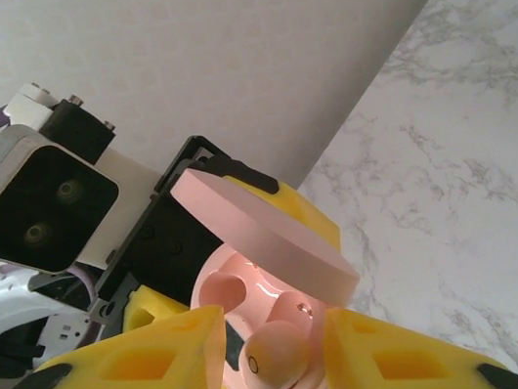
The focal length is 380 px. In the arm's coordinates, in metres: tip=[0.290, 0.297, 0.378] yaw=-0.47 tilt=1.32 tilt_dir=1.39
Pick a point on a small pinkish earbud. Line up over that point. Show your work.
Small pinkish earbud: pixel (275, 357)
Going straight down, the gripper lands at: (284, 321)
Offset right in the image ≈ -0.003 m
Offset up in the image ≈ -0.008 m
Image right, in the arm's axes = (cos(yaw), sin(yaw)) = (cos(-0.47), sin(-0.47)) = (0.892, -0.453)
Image up, in the arm's axes = (-sin(yaw), cos(yaw)) = (0.453, 0.892)
Move = offset right · image right + offset up · image up = -0.003 · (0.892, -0.453) + (-0.008) · (0.453, 0.892) = (-0.006, -0.006) m
New position = tip + move = (0.290, 0.297) + (-0.006, -0.006) = (0.284, 0.291) m
Length of the move = √((-0.006)² + (-0.006)²) = 0.008 m
Lined up before moving (within 0.02 m)? 0.008 < 0.02, so yes
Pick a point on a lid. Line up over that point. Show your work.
Lid: pixel (285, 247)
Going straight down, the gripper lands at: (284, 321)
Offset right in the image ≈ 0.012 m
Offset up in the image ≈ 0.012 m
Image right, in the arm's axes = (cos(yaw), sin(yaw)) = (cos(-0.47), sin(-0.47)) = (0.892, -0.453)
Image up, in the arm's axes = (-sin(yaw), cos(yaw)) = (0.453, 0.892)
Move = offset right · image right + offset up · image up = 0.012 · (0.892, -0.453) + 0.012 · (0.453, 0.892) = (0.016, 0.005) m
New position = tip + move = (0.290, 0.297) + (0.016, 0.005) = (0.306, 0.302) m
Length of the move = √(0.016² + 0.005²) = 0.017 m
Lined up before moving (within 0.02 m)? 0.017 < 0.02, so yes
